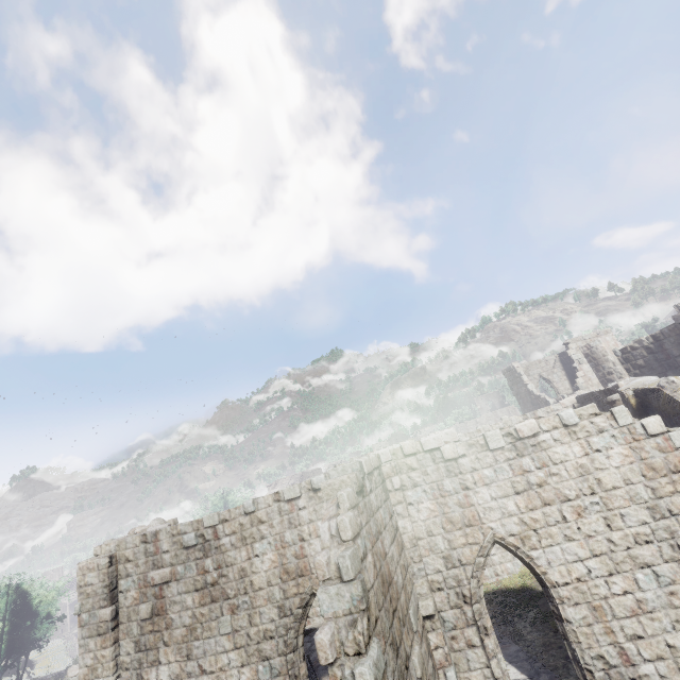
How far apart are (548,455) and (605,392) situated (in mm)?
7811

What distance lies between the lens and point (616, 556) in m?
8.03

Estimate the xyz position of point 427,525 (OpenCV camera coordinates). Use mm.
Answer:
(2389, 5053, 9266)

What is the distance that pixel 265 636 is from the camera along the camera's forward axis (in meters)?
9.69

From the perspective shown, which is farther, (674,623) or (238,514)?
(238,514)

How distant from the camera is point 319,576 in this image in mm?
5609

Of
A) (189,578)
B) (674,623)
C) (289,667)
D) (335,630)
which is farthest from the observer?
(189,578)

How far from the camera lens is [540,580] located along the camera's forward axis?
8.45 m

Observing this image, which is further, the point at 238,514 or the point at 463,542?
the point at 238,514

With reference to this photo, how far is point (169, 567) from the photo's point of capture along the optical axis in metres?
10.9

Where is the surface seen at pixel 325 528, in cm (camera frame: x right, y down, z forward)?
(-26, 345, 623)

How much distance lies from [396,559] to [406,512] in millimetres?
1470

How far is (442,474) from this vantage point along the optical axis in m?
9.52

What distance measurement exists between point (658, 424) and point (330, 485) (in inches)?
323

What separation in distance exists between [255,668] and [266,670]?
1.09ft

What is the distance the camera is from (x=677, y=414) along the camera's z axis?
10711 millimetres

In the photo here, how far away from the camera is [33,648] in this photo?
26.4 m

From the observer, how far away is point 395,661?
576cm

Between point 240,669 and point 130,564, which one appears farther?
point 130,564

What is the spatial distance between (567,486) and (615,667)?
3758 millimetres

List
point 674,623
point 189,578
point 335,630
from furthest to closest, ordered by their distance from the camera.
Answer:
point 189,578 → point 674,623 → point 335,630

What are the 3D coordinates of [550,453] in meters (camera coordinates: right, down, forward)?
(5.56, 2.98, 8.96)

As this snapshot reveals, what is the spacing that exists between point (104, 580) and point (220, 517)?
425 cm
